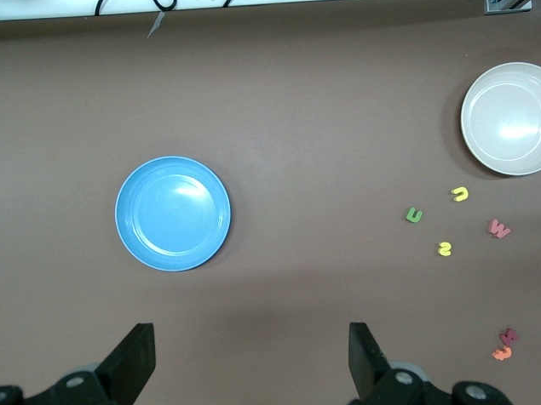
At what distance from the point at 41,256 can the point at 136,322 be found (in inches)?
8.15

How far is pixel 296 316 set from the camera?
0.59 m

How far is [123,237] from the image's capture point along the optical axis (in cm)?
56.6

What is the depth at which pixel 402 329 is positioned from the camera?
58.9cm

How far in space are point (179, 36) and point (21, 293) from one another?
53.9 centimetres

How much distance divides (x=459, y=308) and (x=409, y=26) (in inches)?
20.42

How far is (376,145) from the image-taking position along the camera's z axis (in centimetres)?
59.0

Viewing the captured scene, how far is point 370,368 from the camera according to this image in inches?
4.49

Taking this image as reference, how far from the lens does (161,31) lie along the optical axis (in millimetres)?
590

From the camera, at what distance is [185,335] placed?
0.59 meters

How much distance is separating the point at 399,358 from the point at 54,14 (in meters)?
0.87

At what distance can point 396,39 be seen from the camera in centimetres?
59.1

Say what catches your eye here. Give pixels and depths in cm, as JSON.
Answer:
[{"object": "blue plate", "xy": [173, 213], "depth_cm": 58.1}]

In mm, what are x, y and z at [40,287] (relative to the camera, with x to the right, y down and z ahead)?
(-412, 152, 588)

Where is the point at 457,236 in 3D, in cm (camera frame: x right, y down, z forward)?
(34.0, 6.1, 59.0)
